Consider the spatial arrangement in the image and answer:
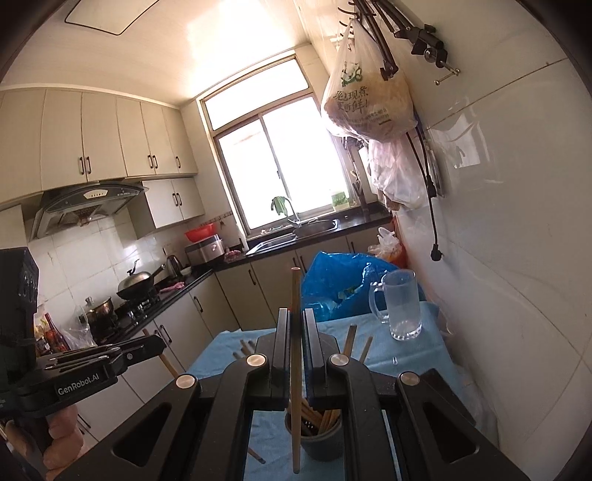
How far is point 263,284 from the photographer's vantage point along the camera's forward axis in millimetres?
1761

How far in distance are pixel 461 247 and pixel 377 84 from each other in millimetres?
438

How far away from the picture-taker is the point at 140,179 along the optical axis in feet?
4.748

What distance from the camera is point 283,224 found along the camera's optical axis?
226.9 cm

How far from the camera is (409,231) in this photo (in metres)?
0.984

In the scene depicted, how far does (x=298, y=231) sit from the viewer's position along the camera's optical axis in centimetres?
171.2

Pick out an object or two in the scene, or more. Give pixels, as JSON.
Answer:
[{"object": "pale chopstick", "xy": [295, 370]}]

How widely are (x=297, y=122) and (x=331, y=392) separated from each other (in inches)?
89.25

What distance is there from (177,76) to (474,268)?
8.093ft

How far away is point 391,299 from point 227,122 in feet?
7.782

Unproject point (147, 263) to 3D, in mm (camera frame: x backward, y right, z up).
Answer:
(-1749, -1304, -63)

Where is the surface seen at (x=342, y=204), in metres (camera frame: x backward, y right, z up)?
(-2.018, 0.467, 0.472)

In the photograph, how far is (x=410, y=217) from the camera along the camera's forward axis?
0.910m

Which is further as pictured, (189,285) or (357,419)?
(189,285)

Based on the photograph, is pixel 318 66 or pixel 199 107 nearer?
pixel 318 66

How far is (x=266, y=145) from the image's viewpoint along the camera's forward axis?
2.054 metres

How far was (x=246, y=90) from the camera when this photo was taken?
1888mm

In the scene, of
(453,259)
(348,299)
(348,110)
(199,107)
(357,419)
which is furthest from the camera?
(199,107)
